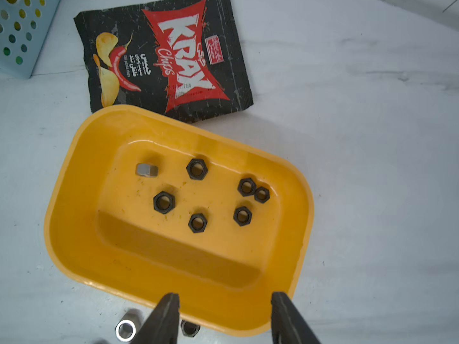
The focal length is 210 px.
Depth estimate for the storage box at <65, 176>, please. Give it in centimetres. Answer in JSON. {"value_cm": 20.4}
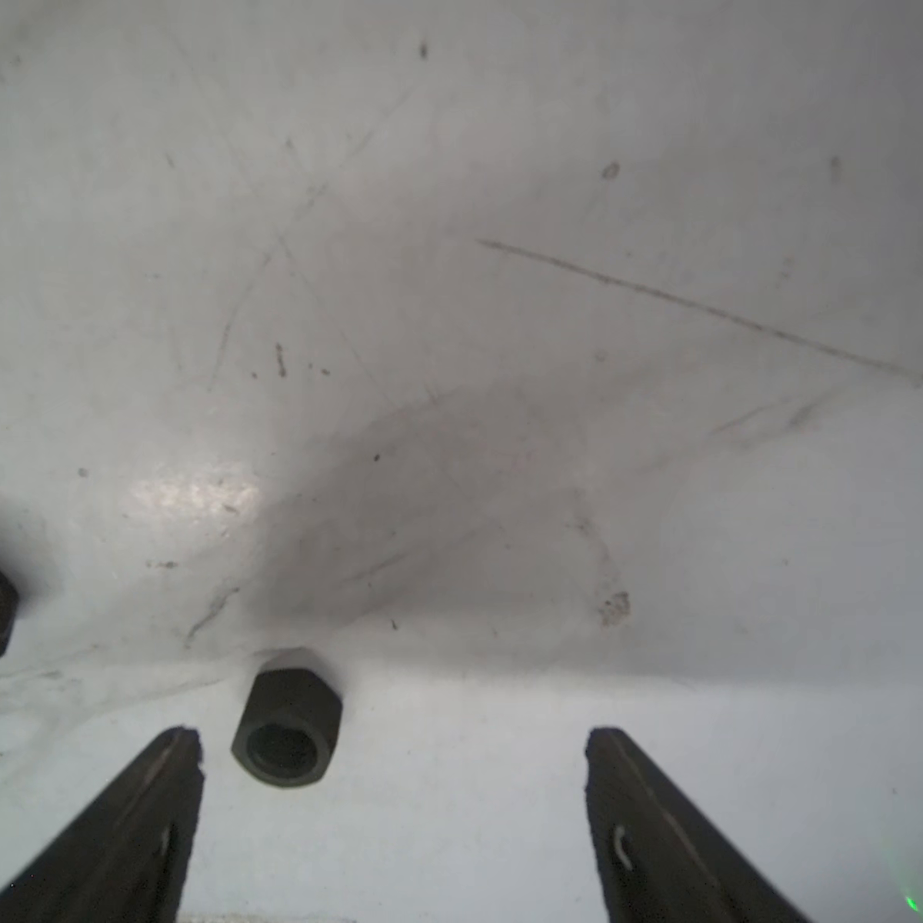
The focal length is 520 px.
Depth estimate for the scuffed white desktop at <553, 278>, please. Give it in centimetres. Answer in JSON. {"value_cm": 8.3}
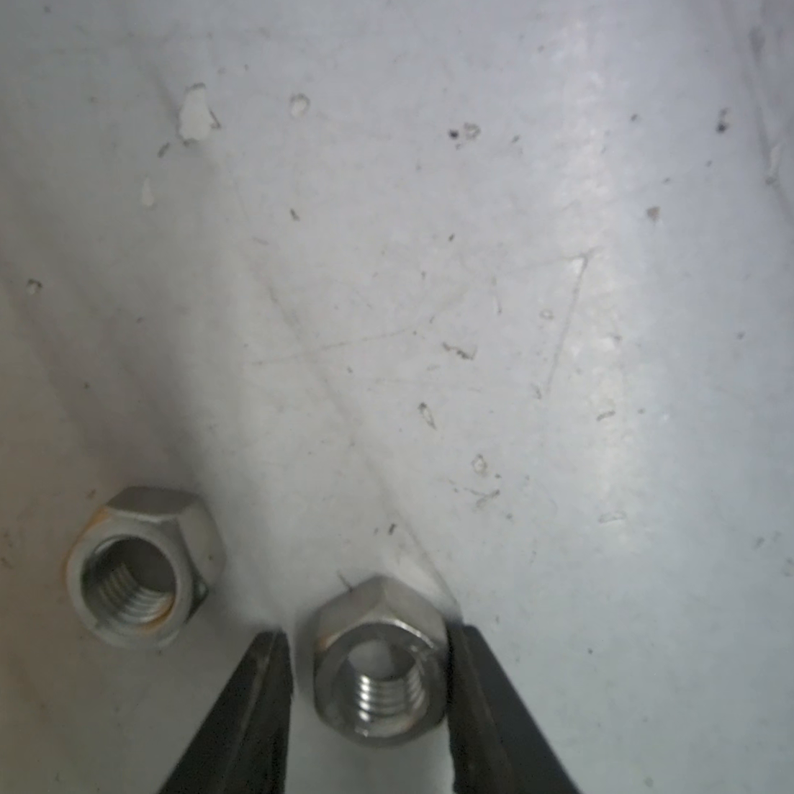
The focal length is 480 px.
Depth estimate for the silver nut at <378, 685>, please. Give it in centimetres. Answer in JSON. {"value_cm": 8.9}
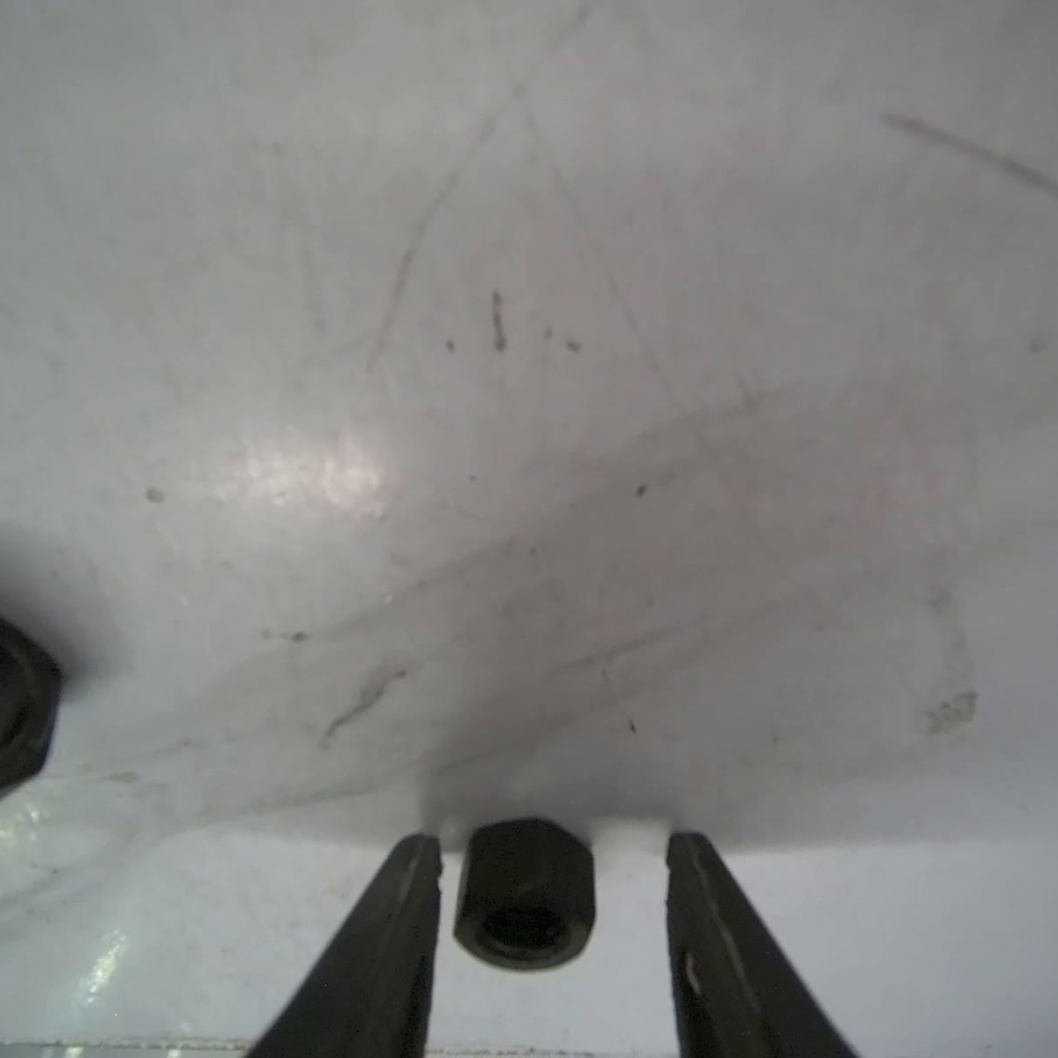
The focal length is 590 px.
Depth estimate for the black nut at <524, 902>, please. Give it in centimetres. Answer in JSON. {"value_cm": 9.2}
